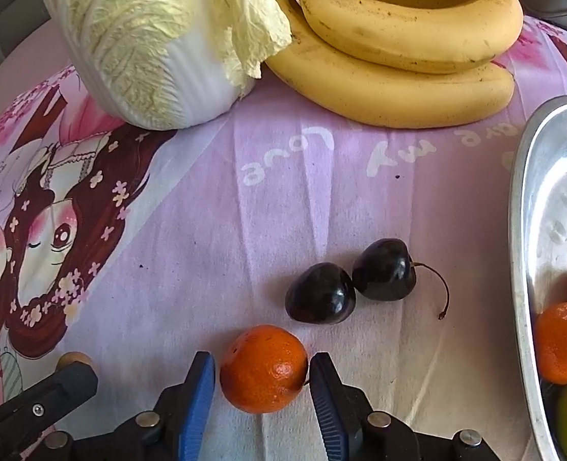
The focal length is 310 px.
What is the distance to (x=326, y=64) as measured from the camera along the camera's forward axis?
16.0cm

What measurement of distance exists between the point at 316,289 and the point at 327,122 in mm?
111

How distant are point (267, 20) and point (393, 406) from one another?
0.580ft

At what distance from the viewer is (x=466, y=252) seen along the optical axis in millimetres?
142

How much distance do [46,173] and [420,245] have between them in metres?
0.314

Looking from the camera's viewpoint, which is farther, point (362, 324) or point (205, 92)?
point (205, 92)

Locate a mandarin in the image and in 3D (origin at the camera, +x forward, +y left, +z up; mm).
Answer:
[264,368], at (108, 7, -51)

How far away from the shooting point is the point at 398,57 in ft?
0.472

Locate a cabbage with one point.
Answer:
(145,16)

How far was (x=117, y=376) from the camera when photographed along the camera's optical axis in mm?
151

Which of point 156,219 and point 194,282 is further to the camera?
point 156,219

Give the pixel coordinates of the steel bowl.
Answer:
(558,184)

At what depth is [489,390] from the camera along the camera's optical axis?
11.2 centimetres

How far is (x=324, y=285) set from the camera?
12.8 cm

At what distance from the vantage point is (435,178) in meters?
0.162

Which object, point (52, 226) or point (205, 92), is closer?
point (205, 92)

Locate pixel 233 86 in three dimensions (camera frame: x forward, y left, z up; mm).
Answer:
(183, 30, 92)

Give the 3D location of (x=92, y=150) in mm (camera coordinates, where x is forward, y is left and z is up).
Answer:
(232, 163, 77)

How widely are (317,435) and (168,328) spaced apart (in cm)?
9.7

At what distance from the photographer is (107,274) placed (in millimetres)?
179
